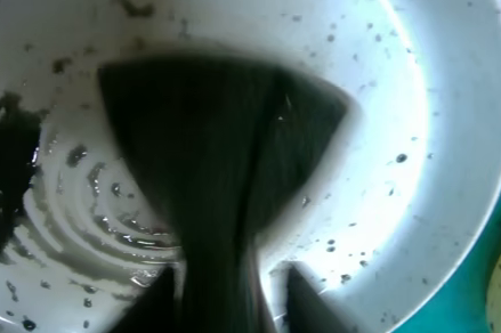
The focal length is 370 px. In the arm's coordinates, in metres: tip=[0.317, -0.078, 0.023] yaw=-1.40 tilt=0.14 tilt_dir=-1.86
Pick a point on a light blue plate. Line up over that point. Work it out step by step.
Light blue plate: at (412, 112)
Where the gripper would land: (226, 278)
Offset right in the picture ≈ 0.057 m
Offset up in the picture ≈ 0.033 m
Picture right, in the arm's axes = (cos(yaw), sin(yaw)) = (cos(-1.40), sin(-1.40)) = (0.170, -0.985)
Picture up, in the arm's axes = (-sin(yaw), cos(yaw)) = (0.985, 0.170)
Move = offset right × picture right + offset up × picture up = 0.057 × (0.170, -0.985) + 0.033 × (0.985, 0.170) = (0.042, -0.051) m
Goal = tip + move = (0.317, -0.078) + (0.042, -0.051) = (0.359, -0.129) m
Distance to move = √(0.042² + (-0.051)²) = 0.066 m
Lined up already (within 0.02 m)? 0.066 ≥ 0.02, so no
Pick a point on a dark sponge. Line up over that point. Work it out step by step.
Dark sponge: at (218, 146)
Where the gripper would land: (226, 278)
Offset right in the picture ≈ 0.000 m
Offset up in the picture ≈ 0.033 m
Picture right, in the arm's axes = (cos(yaw), sin(yaw)) = (cos(-1.40), sin(-1.40)) = (0.170, -0.985)
Picture up, in the arm's axes = (-sin(yaw), cos(yaw)) = (0.985, 0.170)
Move = offset right × picture right + offset up × picture up = 0.000 × (0.170, -0.985) + 0.033 × (0.985, 0.170) = (0.033, 0.006) m
Goal = tip + move = (0.317, -0.078) + (0.033, 0.006) = (0.350, -0.072) m
Distance to move = √(0.033² + 0.006²) = 0.034 m
Lined up already (within 0.02 m)? 0.034 ≥ 0.02, so no
